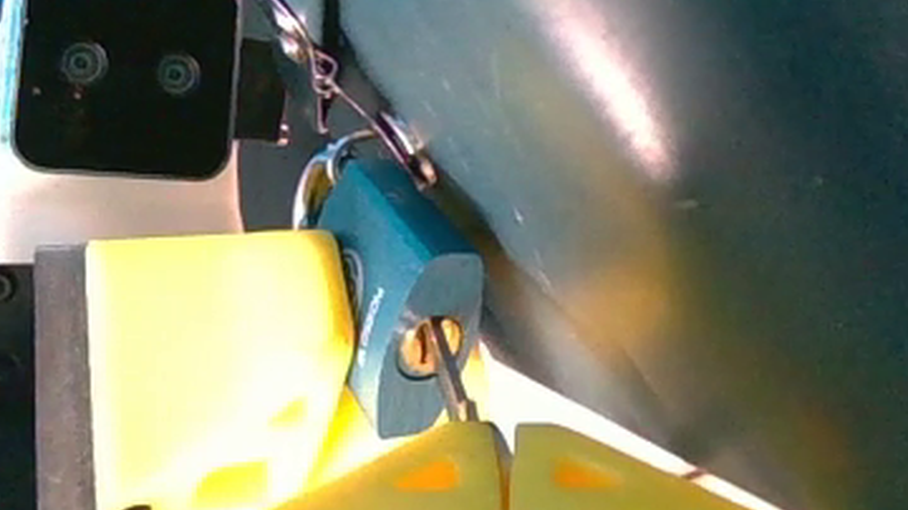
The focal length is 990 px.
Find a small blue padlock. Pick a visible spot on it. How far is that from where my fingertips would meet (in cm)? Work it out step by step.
Where the fingertips would meet: pixel (507, 475), depth ~ 9.3 cm
Small blue padlock: pixel (414, 268), depth ~ 11.1 cm
Forward = object depth - fingertip depth = 11.1 - 9.3 = 1.8 cm
Right of the fingertips ~ -1.0 cm
Down from the fingertips ~ -1.7 cm
Straight-line distance = sqrt(forward**2 + right**2 + down**2) = sqrt(1.8**2 + (-1.0)**2 + (-1.7)**2) = 2.7 cm
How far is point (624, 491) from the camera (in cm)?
7.6
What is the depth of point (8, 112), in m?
0.18
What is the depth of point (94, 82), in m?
0.19
